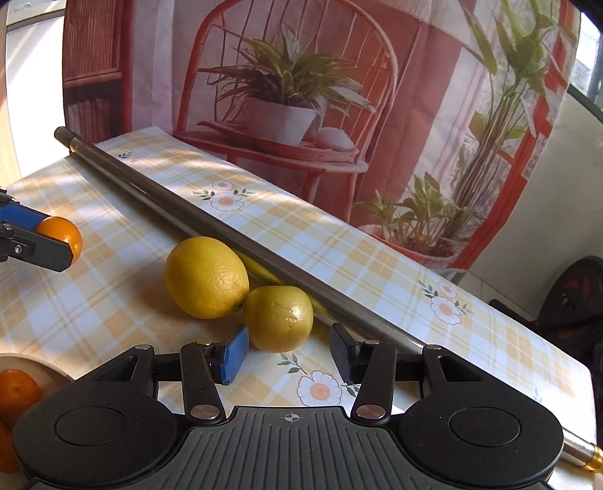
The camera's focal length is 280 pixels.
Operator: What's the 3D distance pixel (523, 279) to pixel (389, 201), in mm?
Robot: ~888 mm
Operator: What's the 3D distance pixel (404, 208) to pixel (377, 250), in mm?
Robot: ~423 mm
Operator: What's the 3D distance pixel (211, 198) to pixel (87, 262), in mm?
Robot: ~160 mm
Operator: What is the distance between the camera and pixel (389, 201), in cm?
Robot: I'd estimate 65.6 cm.
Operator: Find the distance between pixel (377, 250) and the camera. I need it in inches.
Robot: Close to 12.2 in.
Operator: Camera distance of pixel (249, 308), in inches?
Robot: 7.0 in from the camera.
